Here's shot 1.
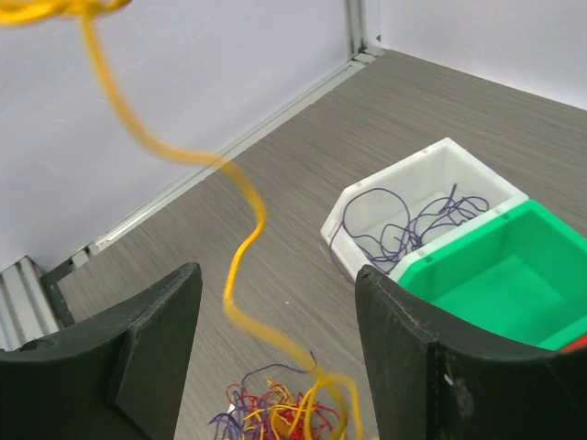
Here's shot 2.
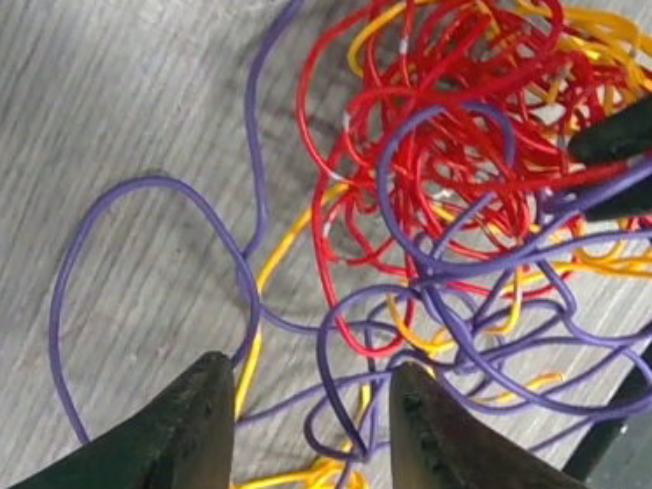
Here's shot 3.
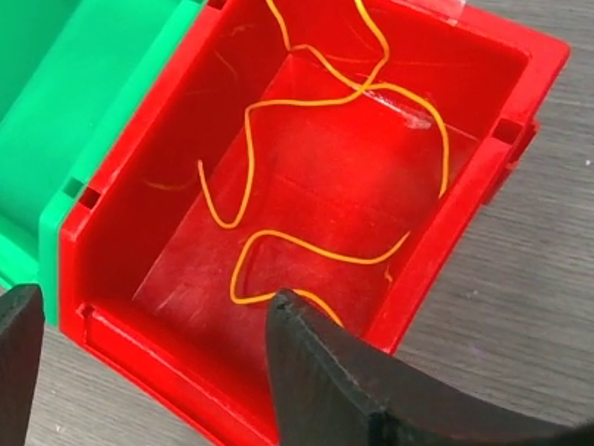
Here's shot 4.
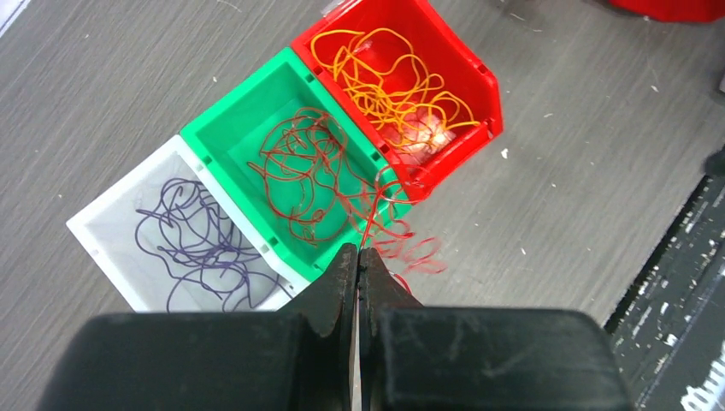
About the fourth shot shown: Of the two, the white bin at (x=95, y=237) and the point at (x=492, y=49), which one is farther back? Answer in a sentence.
Depth comparison of the white bin at (x=95, y=237) and the point at (x=492, y=49): the farther is the point at (x=492, y=49).
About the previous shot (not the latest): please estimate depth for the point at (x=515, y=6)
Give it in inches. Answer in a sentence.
From where the picture was taken, the point at (x=515, y=6) is about 12.2 inches away.
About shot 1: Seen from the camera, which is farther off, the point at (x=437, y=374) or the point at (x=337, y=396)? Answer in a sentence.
Comparing how far the point at (x=437, y=374) and the point at (x=337, y=396) are from the camera, the farther is the point at (x=337, y=396).
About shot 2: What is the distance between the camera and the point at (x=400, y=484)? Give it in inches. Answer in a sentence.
The z-distance from the camera to the point at (x=400, y=484) is 4.7 inches.
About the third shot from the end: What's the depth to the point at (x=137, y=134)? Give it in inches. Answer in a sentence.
The estimated depth of the point at (x=137, y=134) from the camera is 5.9 inches.
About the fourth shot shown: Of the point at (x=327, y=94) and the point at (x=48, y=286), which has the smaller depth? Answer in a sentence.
Of the point at (x=327, y=94) and the point at (x=48, y=286), the lower depth value goes to the point at (x=327, y=94).
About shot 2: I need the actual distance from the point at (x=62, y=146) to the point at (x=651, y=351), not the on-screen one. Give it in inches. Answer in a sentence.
The vector from the point at (x=62, y=146) to the point at (x=651, y=351) has a length of 8.1 inches.
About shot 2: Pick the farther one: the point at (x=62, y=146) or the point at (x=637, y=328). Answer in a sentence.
Seen from the camera, of the point at (x=62, y=146) and the point at (x=637, y=328) the further one is the point at (x=637, y=328).
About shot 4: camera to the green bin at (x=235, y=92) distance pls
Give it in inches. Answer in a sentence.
The estimated depth of the green bin at (x=235, y=92) from the camera is 12.4 inches.
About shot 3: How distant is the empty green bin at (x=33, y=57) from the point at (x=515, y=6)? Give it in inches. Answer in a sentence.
As the crow flies, the point at (x=515, y=6) to the empty green bin at (x=33, y=57) is 9.3 inches.
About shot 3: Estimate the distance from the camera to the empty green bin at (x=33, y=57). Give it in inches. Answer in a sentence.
The camera sees the empty green bin at (x=33, y=57) at a depth of 12.7 inches.
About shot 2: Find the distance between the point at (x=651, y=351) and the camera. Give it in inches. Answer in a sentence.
The point at (x=651, y=351) has a depth from the camera of 10.1 inches.
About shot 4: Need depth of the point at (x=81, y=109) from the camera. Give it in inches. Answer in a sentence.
The camera is separated from the point at (x=81, y=109) by 15.4 inches.
